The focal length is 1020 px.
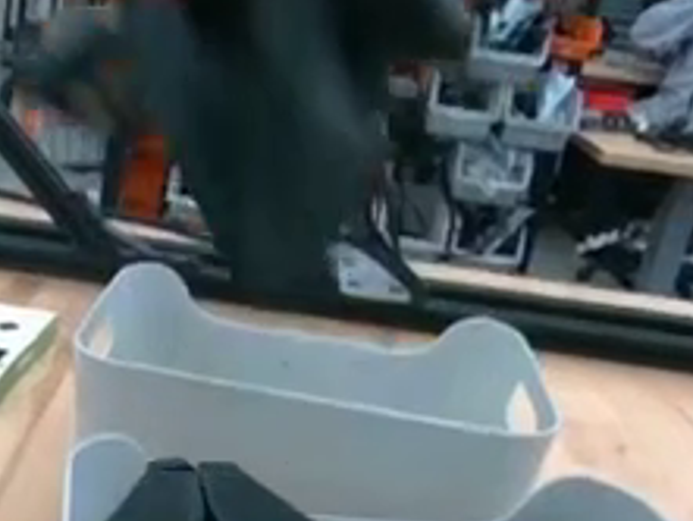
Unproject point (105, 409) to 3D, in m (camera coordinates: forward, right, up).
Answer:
(0.379, -0.091, -0.057)

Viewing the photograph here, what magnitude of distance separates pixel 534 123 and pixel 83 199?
151.0 centimetres

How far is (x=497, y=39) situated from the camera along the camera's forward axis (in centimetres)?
206.6

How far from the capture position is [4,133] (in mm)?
679

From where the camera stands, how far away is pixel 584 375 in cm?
70.7

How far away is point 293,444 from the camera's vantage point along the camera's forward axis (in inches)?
14.97

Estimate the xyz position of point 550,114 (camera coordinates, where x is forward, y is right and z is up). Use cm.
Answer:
(211.7, 37.0, 27.5)

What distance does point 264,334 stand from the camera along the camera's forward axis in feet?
1.614

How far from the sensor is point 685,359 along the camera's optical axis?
74.8 cm

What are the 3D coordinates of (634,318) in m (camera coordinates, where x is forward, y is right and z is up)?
(0.788, 0.196, -0.043)

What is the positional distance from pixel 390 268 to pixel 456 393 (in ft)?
0.808

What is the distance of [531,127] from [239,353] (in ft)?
5.529

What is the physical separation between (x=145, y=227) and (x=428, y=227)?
4.802 feet

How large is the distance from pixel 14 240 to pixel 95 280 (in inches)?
2.75

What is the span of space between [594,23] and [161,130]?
6.477 feet

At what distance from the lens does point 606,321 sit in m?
0.769

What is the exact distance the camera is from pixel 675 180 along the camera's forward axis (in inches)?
96.52

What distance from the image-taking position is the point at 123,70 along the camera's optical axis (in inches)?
10.90
